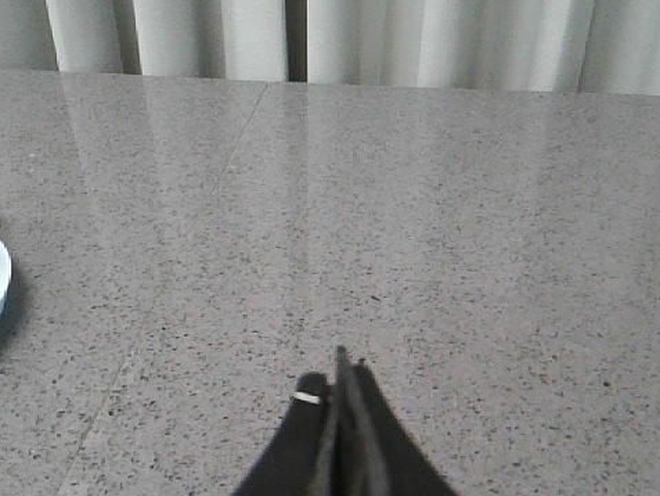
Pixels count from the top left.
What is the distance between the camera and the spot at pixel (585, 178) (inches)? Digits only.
20.6
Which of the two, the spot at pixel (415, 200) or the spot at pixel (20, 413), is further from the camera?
spot at pixel (415, 200)
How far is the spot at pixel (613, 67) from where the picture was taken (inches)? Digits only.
27.0
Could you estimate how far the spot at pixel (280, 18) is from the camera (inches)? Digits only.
26.6
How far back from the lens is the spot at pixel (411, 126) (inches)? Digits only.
23.9
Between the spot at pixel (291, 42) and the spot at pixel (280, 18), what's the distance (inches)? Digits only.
1.2
